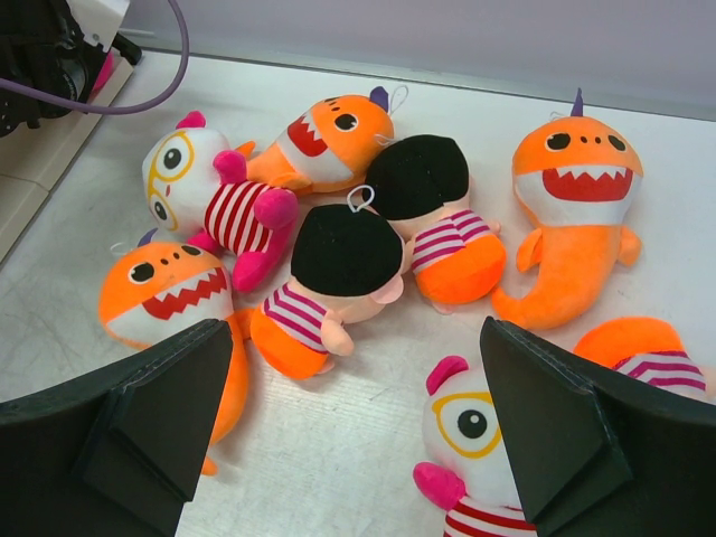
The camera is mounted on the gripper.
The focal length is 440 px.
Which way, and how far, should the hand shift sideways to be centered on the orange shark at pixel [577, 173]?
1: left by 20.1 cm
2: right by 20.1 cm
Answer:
2
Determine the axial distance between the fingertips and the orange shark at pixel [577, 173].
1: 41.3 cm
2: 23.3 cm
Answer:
2
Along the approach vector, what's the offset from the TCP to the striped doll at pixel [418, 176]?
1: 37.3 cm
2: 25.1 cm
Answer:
2
